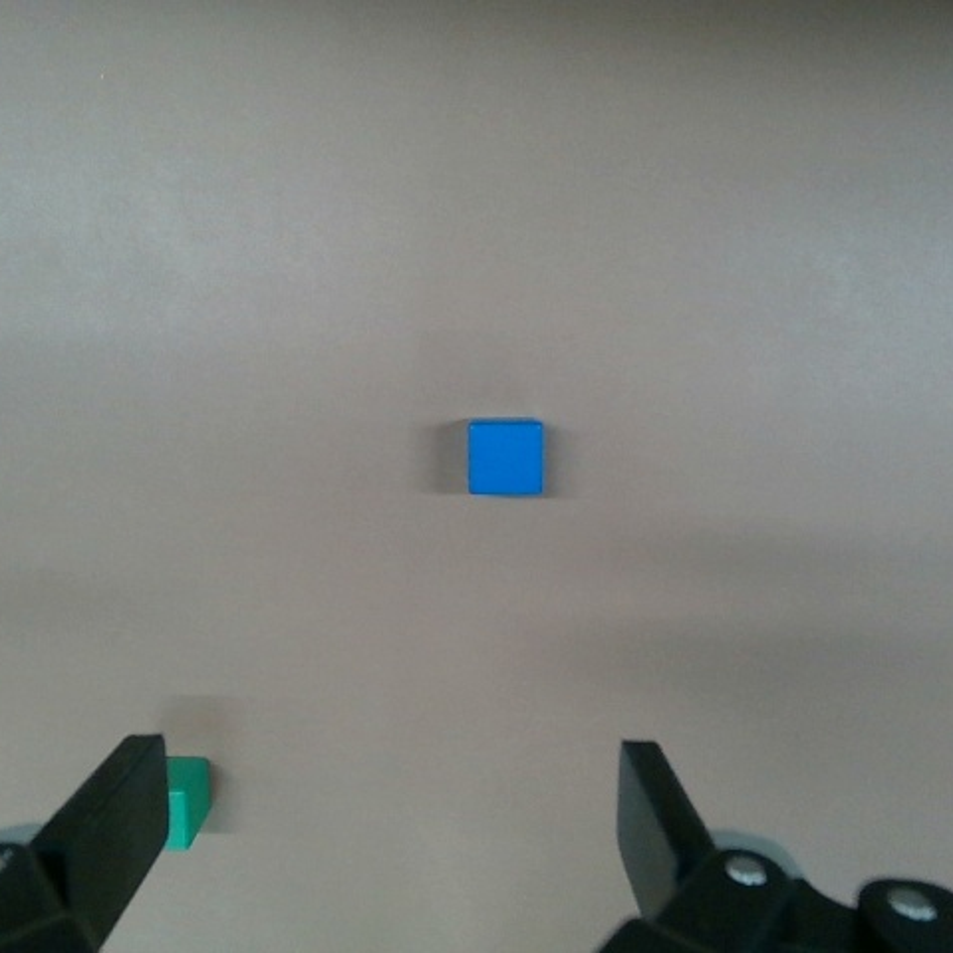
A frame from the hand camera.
[INFO] the blue block at (x=507, y=447) left/right of gripper: right
[INFO] the blue block at (x=507, y=447) vertical alignment error from the gripper's centerline, hand camera: up by 1.6 inches
